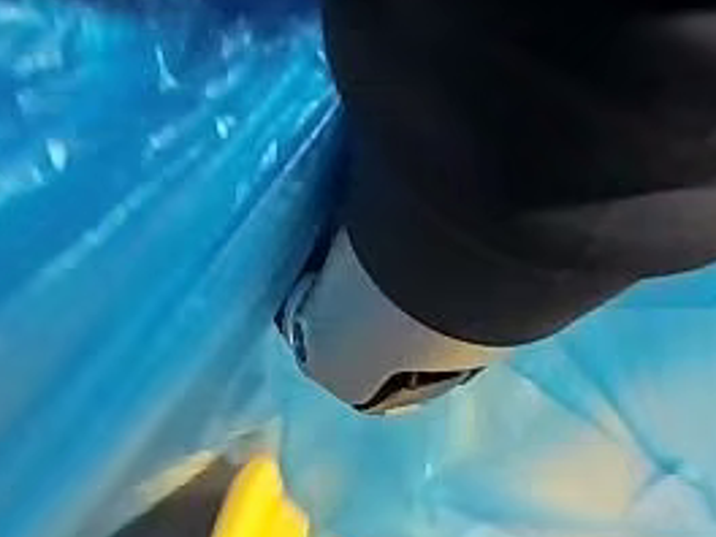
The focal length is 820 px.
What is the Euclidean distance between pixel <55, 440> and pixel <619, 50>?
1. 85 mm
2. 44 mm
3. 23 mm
1
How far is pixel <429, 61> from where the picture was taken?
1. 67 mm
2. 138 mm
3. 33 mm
1
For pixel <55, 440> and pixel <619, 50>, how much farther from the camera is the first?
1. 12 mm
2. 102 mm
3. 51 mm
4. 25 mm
3
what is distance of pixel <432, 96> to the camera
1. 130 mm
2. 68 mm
2
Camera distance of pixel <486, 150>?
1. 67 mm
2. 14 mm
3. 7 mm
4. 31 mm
1
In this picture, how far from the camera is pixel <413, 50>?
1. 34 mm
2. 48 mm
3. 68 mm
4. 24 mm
3
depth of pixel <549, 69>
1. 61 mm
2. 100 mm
1
